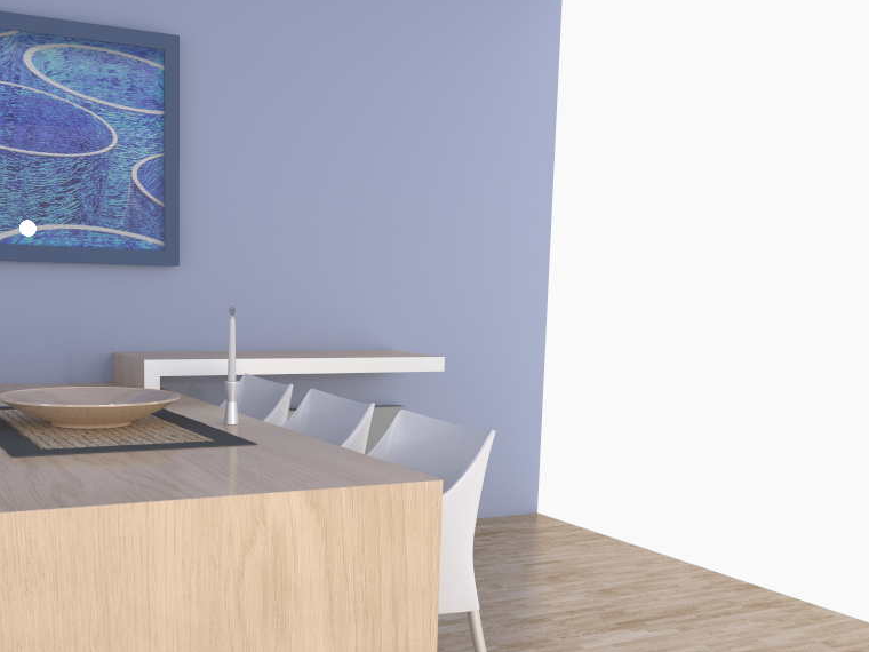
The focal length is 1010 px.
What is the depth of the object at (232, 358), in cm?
291.8
